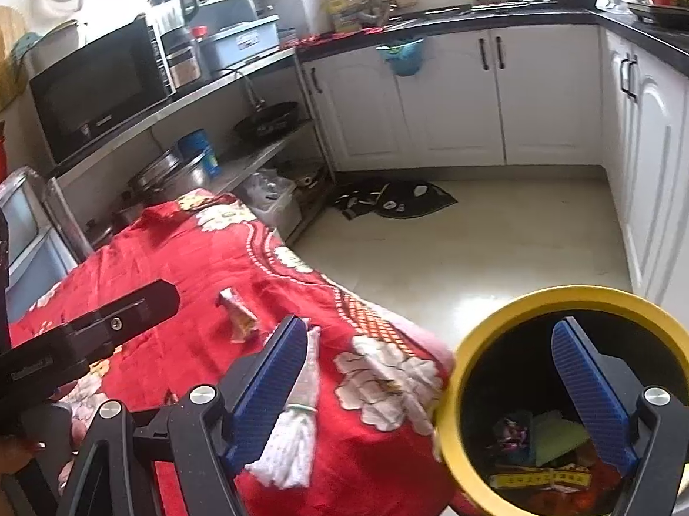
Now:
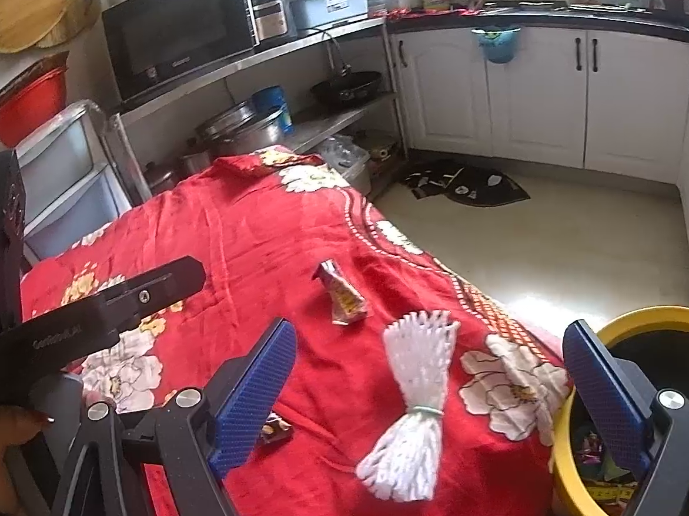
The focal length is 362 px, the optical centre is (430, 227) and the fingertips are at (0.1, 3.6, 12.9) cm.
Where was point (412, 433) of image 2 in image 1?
[284, 428]
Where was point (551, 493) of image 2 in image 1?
[448, 482]
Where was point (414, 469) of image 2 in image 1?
[287, 459]
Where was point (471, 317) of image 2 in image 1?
[342, 323]
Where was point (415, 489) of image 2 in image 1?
[291, 477]
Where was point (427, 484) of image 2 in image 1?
[300, 472]
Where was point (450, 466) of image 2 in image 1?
[326, 456]
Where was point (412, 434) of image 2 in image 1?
[284, 428]
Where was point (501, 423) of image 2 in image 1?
[371, 416]
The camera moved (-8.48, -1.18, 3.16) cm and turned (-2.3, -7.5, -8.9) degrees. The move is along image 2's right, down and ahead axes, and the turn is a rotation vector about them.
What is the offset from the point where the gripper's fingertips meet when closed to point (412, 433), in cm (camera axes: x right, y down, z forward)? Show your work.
In image 1: (284, 428)
Lens distortion: too large to triangulate
Depth by eye: about 20.5 cm
Right of the camera: about -1.1 cm
Down from the camera: about 13.3 cm
Offset = (right, down, depth) - fingertips = (-1.1, 13.3, 20.5) - (0.1, 3.6, 12.9) = (-1.2, 9.7, 7.6) cm
Between the fingers? no
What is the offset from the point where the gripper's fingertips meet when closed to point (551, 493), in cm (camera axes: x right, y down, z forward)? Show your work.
In image 1: (448, 482)
Lens distortion: too large to triangulate
Depth by eye: about 22.8 cm
Right of the camera: about 10.2 cm
Down from the camera: about 22.4 cm
Offset = (right, down, depth) - fingertips = (10.2, 22.4, 22.8) - (0.1, 3.6, 12.9) = (10.1, 18.8, 9.9) cm
Between the fingers? no
